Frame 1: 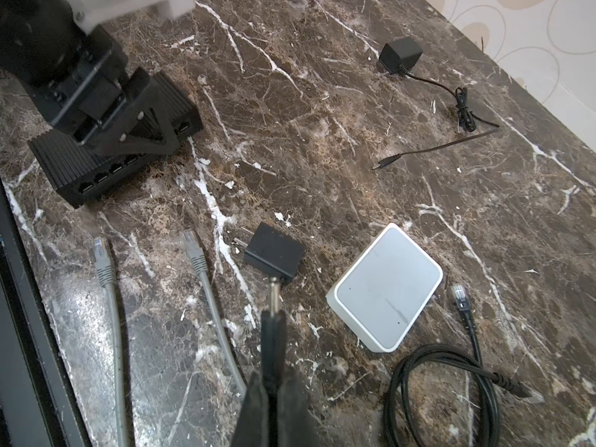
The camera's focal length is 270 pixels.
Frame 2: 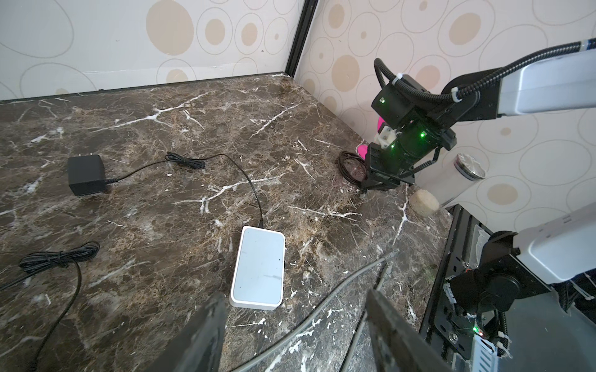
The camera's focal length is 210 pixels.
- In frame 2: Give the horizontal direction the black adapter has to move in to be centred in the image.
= right
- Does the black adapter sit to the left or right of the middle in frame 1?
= right
